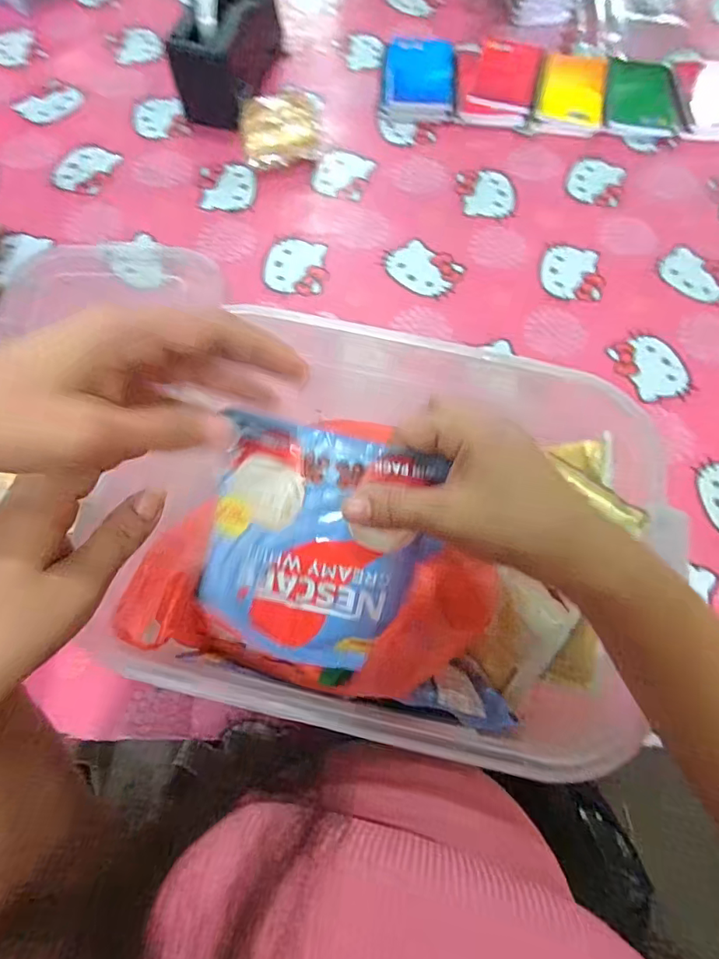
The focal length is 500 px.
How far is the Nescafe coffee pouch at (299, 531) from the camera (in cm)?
26.8
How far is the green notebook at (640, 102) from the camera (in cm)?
67.0
